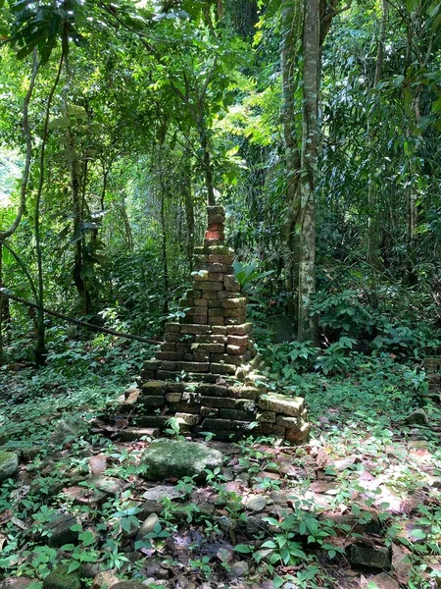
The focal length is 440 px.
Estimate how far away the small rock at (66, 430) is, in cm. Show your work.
Opposite edges: (52, 433), (78, 433)
Real size ≈ 21.4 cm
Size in pixels = 78 − 52 = 26 px
Depth = focal length × real size / size in pixels = 440 × 21.4 / 26 = 362.2 cm
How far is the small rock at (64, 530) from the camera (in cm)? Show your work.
Opposite edges: (62, 514), (62, 545)
Real size ≈ 16.3 cm
Size in pixels = 545 − 514 = 31 px
Depth = focal length × real size / size in pixels = 440 × 16.3 / 31 = 231.4 cm
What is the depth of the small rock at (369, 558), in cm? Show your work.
Opposite edges: (348, 554), (390, 559)
Real size ≈ 20.7 cm
Size in pixels = √((390 − 348)² + (559 − 554)²) = 42 px
Depth = focal length × real size / size in pixels = 440 × 20.7 / 42 = 216.9 cm
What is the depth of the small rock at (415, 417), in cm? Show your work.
Opposite edges: (404, 419), (427, 419)
Real size ≈ 20.6 cm
Size in pixels = 427 − 404 = 23 px
Depth = focal length × real size / size in pixels = 440 × 20.6 / 23 = 394.1 cm
